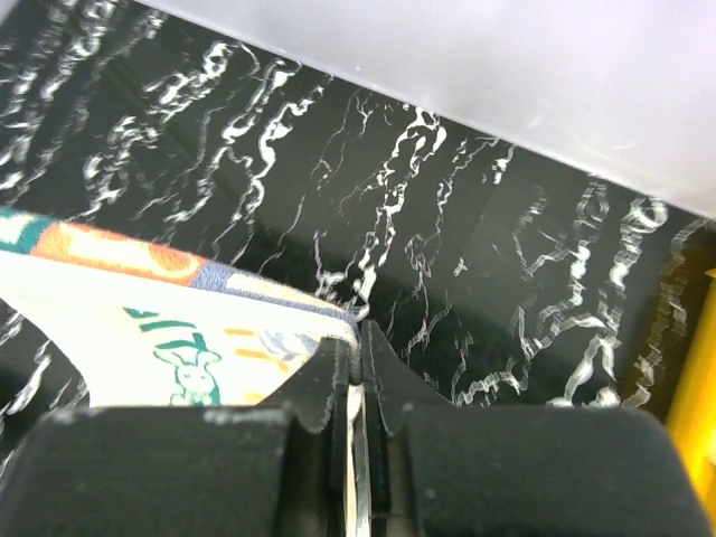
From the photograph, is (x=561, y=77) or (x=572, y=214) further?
(x=572, y=214)

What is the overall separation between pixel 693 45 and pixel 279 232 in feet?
1.074

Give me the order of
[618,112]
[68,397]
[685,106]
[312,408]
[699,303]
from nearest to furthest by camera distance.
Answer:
[312,408] < [685,106] < [618,112] < [699,303] < [68,397]

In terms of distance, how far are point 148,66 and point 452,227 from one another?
0.372 meters

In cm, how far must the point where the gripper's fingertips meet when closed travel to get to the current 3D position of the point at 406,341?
23.5

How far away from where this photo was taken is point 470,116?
1.351ft

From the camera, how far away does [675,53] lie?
25.9 centimetres

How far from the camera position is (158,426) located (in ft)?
0.109

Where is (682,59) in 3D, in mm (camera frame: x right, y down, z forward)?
(193, -128, 261)

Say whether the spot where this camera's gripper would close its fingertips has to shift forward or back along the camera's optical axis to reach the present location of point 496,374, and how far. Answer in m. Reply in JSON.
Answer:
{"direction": "forward", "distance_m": 0.216}

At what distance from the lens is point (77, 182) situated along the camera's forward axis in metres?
0.445

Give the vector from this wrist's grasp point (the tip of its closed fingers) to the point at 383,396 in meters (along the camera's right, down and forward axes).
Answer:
(0.006, 0.004, -0.067)

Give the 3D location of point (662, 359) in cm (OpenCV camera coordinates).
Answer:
(24.6, 7.1, 35.5)

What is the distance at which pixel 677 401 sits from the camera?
340mm

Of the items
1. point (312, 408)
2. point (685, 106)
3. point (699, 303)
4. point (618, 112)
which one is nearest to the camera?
point (312, 408)

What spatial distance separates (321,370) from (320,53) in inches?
16.11

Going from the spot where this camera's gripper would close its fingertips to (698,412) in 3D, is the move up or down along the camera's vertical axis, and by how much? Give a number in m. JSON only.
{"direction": "down", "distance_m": 0.075}

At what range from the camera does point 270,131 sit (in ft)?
1.438

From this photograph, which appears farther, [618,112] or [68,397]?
[68,397]

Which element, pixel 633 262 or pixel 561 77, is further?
pixel 633 262

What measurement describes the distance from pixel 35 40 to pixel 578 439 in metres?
0.665

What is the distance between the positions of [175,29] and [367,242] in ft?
1.085

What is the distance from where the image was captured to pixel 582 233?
38.6cm

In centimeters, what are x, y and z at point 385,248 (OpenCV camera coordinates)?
(2.1, -2.2, 39.9)

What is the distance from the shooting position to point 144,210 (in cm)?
43.1

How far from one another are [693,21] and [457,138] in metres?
0.202

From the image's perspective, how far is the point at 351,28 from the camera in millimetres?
374
